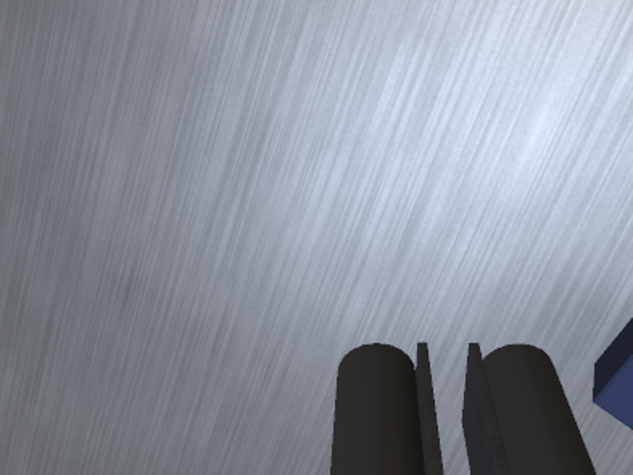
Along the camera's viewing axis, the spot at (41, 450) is twenty-four centimetres out.
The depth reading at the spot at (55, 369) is twenty-three centimetres.
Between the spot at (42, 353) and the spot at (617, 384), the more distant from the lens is the spot at (42, 353).
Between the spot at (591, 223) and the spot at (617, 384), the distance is four centimetres.
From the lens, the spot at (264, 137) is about seventeen centimetres away.
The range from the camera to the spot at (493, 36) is fourteen centimetres.
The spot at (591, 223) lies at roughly fourteen centimetres from the camera.
